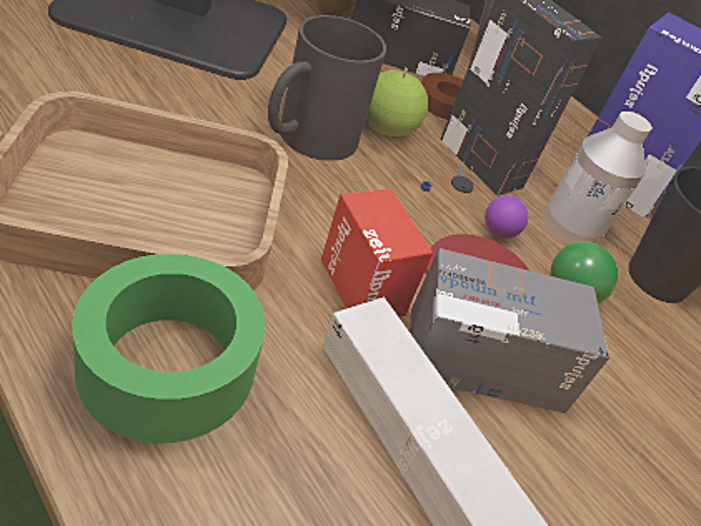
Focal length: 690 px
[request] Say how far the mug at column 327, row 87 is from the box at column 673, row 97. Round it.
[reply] The distance is about 33 centimetres.
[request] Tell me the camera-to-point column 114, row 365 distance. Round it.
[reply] Close to 40 centimetres.
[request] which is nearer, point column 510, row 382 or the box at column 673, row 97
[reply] Point column 510, row 382 is nearer.
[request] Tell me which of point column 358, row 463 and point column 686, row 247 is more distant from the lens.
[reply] Probably point column 686, row 247.
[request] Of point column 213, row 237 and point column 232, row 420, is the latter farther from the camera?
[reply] No.
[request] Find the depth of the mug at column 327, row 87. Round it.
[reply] It's 60 centimetres away.
